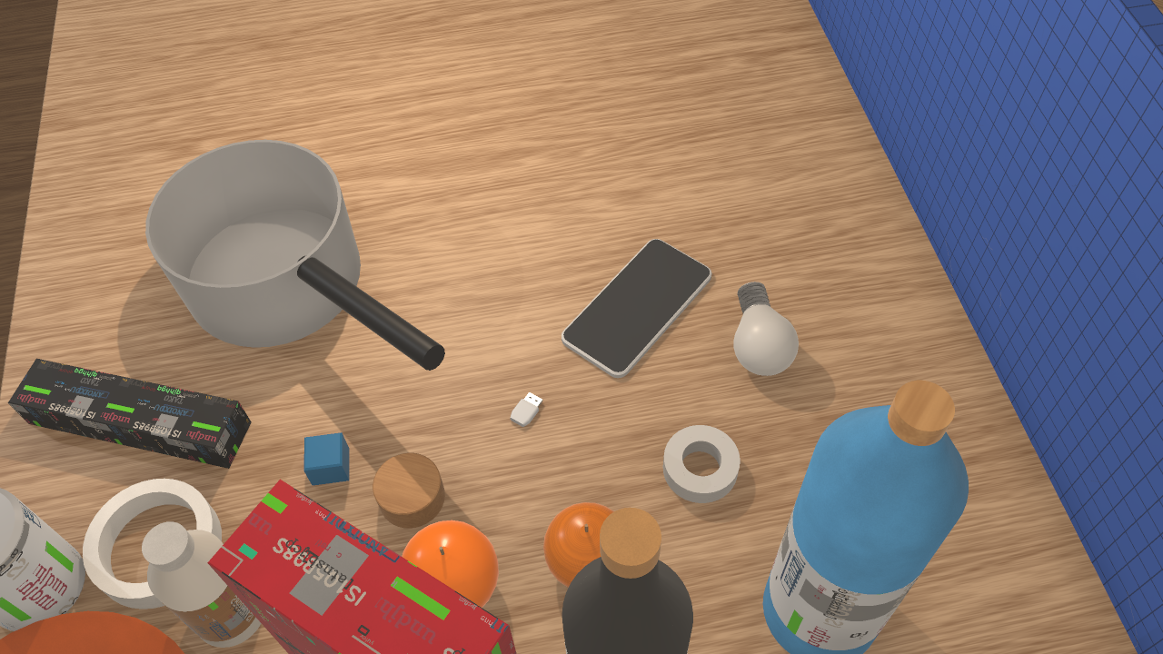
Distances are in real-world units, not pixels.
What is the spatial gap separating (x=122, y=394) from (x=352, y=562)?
38.1 cm

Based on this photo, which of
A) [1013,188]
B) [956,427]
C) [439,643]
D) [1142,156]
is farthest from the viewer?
[956,427]

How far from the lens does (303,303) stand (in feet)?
2.929

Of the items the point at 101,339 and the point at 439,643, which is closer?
the point at 439,643

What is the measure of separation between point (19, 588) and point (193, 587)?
0.146 meters

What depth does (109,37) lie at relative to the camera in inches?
46.02

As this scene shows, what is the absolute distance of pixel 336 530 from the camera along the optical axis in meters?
0.592

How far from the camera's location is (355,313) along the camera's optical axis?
2.667ft

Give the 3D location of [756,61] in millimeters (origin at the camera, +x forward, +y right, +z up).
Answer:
(1120, 193, 293)

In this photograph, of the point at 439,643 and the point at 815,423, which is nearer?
the point at 439,643

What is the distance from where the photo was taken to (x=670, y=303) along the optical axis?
0.928 m

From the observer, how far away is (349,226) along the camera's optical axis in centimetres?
92.5

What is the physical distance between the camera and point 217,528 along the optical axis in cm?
81.3

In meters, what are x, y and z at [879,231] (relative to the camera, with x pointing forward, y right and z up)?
(0.980, 0.287, 0.093)

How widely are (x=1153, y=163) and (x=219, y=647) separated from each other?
2.408 feet

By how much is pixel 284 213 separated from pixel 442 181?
159 mm

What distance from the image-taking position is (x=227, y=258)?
3.203 feet

